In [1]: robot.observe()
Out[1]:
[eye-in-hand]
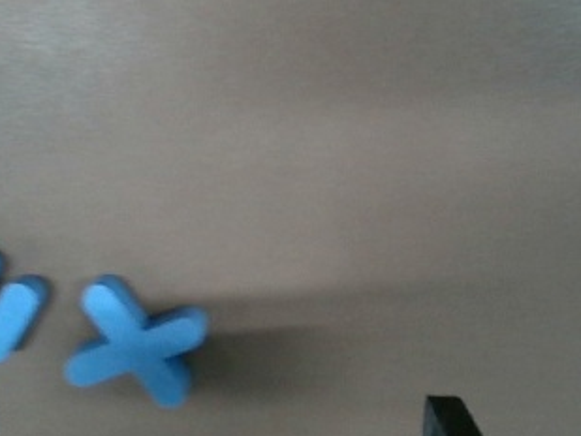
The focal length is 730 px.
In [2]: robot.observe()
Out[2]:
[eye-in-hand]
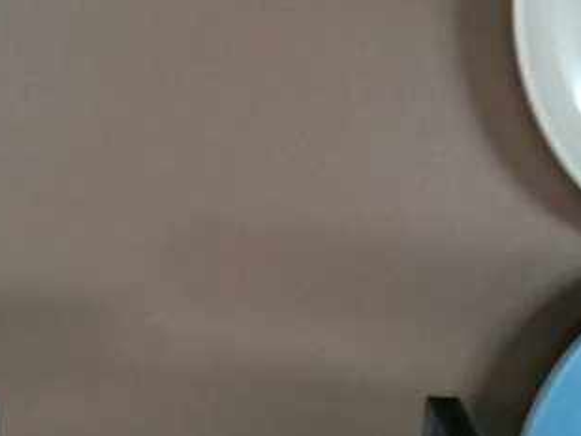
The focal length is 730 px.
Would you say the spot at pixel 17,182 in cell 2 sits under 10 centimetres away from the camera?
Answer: No.
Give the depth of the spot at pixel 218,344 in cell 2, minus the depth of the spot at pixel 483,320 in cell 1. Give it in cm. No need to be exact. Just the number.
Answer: 9
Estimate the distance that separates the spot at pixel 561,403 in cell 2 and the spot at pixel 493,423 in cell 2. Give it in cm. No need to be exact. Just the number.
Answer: 3
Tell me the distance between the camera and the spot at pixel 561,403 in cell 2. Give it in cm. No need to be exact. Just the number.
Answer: 30
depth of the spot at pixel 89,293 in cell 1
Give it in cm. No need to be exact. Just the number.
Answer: 19
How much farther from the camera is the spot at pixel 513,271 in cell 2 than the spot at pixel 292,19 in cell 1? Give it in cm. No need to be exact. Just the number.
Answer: 13
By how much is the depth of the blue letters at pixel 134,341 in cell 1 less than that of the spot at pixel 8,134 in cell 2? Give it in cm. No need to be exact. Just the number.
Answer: 8
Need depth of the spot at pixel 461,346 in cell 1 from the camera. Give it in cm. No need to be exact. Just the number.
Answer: 20
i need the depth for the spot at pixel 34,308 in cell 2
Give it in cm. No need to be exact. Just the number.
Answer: 28
